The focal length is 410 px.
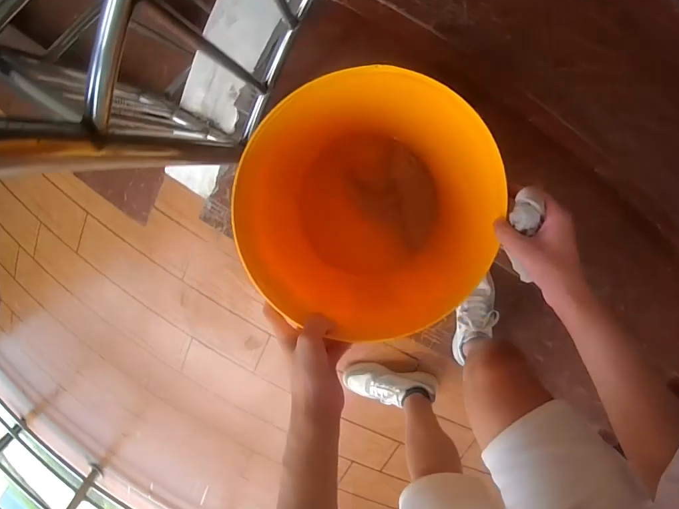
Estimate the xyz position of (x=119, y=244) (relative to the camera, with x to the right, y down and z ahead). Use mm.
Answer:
(-809, -37, 1327)

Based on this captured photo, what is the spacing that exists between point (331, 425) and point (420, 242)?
0.481 meters

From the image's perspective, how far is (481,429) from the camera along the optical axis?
521 mm

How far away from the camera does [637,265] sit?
0.860m

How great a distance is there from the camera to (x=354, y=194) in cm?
79.8

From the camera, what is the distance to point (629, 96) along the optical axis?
0.641 meters

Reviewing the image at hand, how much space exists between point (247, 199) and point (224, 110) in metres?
0.538

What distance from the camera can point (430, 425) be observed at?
1005 mm

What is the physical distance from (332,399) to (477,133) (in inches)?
13.02

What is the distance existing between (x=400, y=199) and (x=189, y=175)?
2.055 feet

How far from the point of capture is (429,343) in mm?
1129

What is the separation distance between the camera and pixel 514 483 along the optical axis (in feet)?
1.529

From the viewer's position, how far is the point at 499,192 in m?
0.436

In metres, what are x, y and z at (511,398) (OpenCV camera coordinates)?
(0.220, 0.194, 0.486)

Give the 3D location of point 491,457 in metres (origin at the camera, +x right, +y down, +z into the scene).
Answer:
(0.193, 0.283, 0.485)

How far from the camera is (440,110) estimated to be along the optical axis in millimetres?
433
